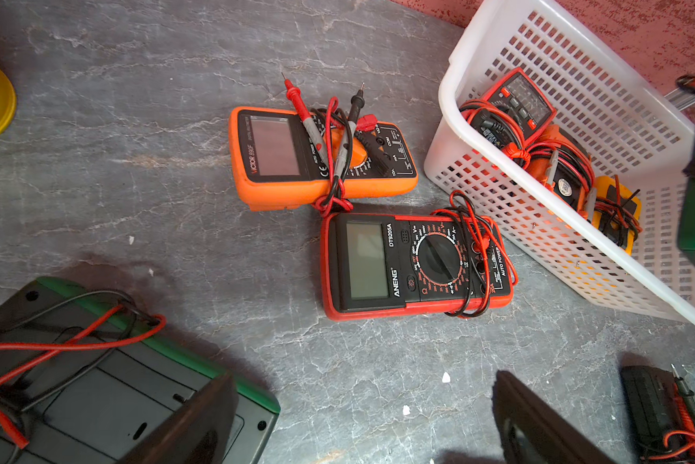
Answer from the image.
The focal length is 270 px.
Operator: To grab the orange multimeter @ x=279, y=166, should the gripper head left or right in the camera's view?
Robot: left
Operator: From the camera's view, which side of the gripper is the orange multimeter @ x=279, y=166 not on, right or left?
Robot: right
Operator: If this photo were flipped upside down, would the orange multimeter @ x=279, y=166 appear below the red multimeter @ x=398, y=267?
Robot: yes
